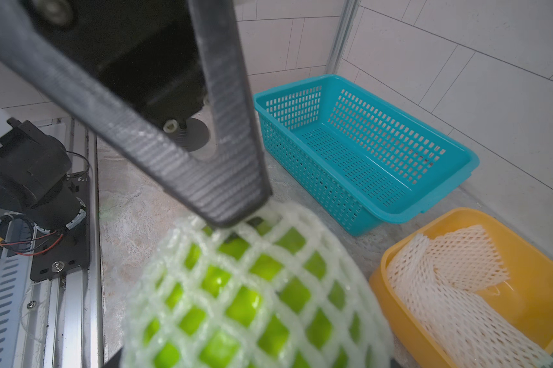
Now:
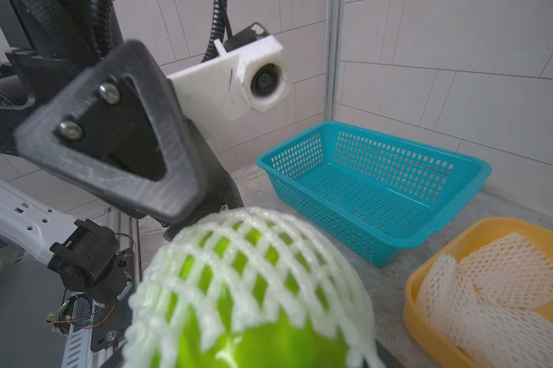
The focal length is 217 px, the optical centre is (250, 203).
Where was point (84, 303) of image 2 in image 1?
[22, 225]
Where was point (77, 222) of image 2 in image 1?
[11, 120]
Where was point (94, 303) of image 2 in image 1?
[36, 228]
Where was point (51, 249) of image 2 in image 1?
out of view
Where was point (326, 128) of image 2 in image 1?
[330, 82]
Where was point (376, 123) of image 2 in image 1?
[377, 91]
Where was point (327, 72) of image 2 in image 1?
[342, 15]
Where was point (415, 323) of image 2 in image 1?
[381, 292]
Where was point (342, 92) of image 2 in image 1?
[351, 46]
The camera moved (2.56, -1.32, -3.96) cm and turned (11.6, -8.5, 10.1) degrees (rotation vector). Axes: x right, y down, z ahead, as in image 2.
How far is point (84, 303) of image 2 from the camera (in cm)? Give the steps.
In image 1: (22, 225)
Lens distortion: small, but non-square pixels can throw off triangulation
Depth: about 41.8 cm
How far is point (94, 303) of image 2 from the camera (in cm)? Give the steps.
In image 1: (36, 228)
Lens distortion: small, but non-square pixels can throw off triangulation
Depth: about 40.9 cm
